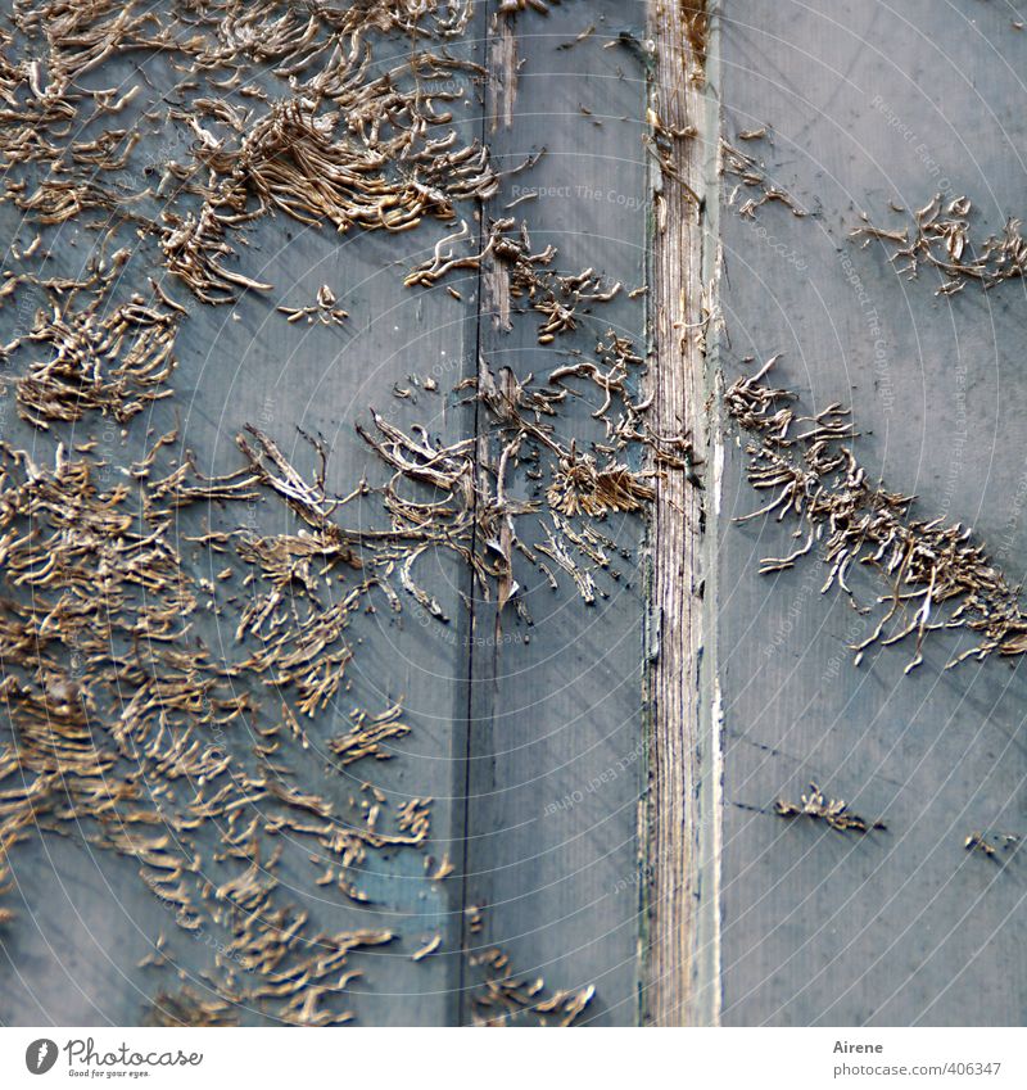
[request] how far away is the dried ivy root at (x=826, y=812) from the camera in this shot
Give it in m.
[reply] 0.569 metres
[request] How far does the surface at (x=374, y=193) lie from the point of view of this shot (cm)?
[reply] 58.3 centimetres
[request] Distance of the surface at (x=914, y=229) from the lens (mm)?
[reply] 590 millimetres
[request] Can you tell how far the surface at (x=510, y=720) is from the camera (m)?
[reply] 0.574 metres
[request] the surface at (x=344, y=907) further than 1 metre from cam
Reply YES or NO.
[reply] NO
